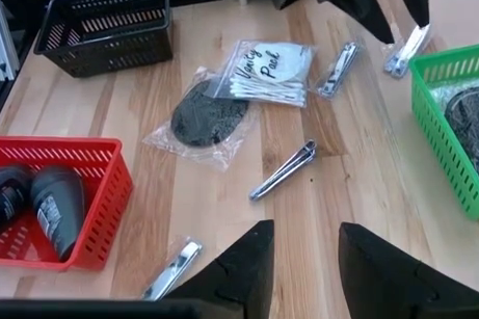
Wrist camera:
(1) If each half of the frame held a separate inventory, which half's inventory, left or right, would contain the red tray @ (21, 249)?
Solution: Left.
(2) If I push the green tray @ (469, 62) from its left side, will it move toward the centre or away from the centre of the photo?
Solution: Away from the centre.
